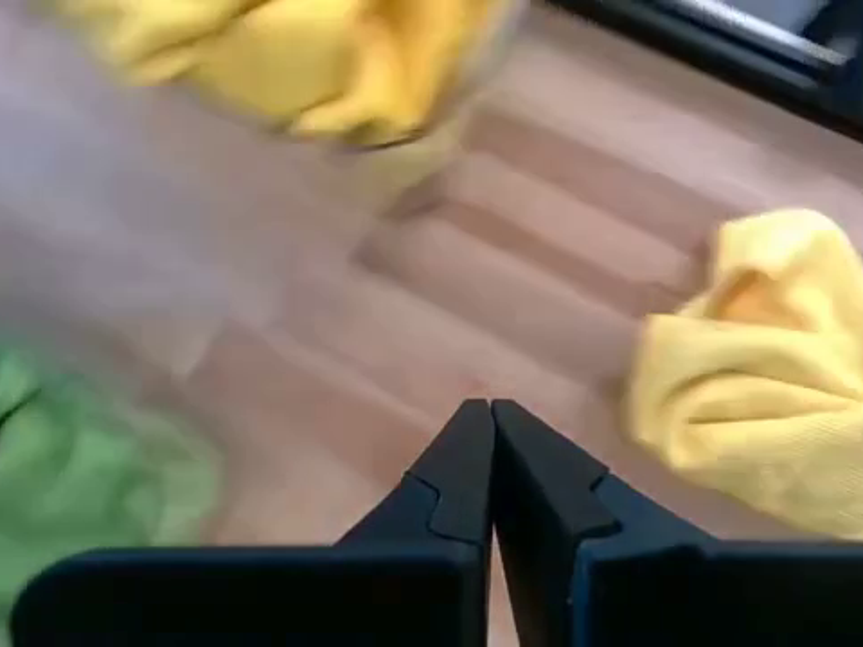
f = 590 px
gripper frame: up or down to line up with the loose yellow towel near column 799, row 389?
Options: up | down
down
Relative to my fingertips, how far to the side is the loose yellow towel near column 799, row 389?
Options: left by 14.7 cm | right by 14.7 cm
right by 14.7 cm
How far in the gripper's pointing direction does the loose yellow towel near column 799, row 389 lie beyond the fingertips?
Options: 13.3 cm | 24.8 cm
13.3 cm
